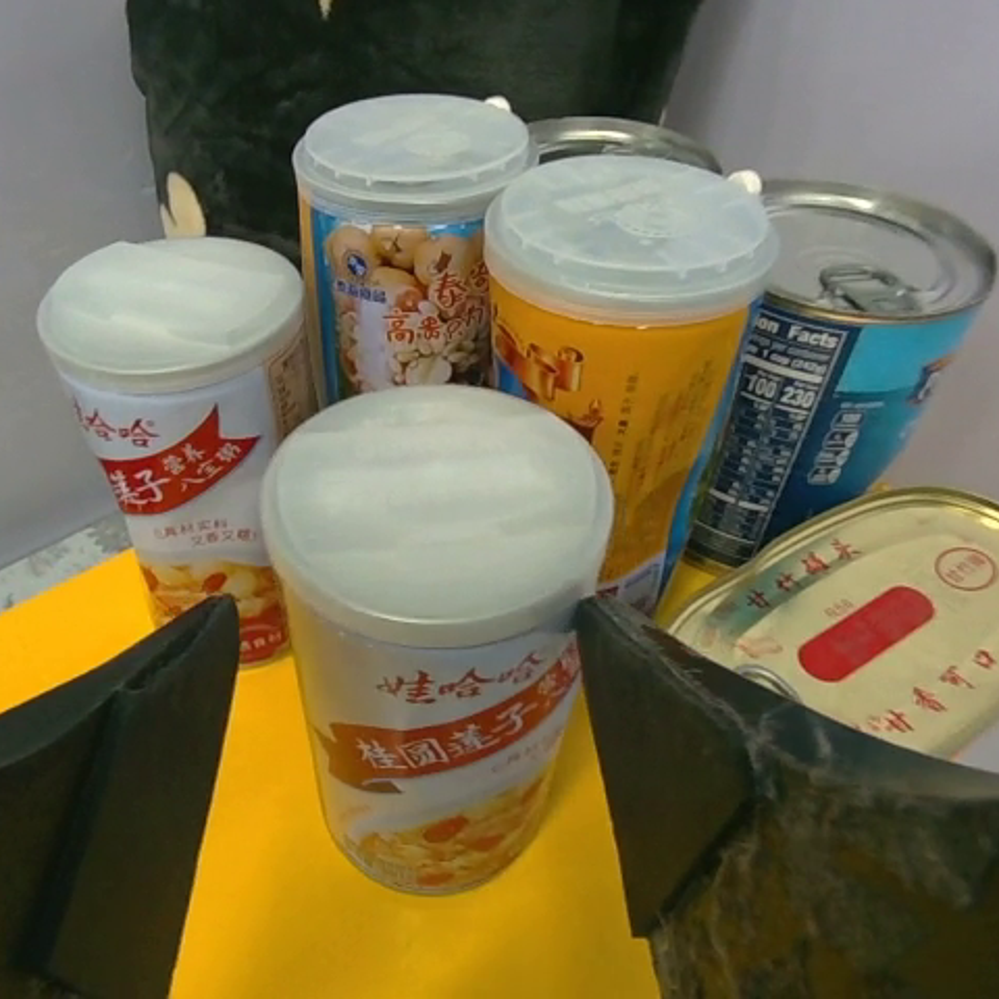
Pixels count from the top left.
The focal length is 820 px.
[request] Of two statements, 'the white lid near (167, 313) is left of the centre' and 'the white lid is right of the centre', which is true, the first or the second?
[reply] the first
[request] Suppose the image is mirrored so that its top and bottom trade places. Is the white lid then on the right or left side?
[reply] left
